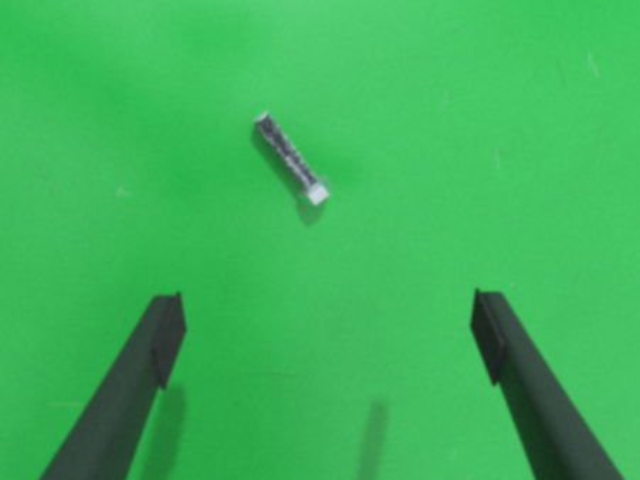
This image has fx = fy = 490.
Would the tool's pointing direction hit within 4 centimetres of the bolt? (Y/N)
Y

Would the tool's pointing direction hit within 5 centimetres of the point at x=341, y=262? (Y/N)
Y

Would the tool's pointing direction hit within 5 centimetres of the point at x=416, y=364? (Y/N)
N

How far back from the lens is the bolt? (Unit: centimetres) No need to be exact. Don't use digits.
fifteen centimetres

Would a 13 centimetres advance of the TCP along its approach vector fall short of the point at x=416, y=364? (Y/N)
N

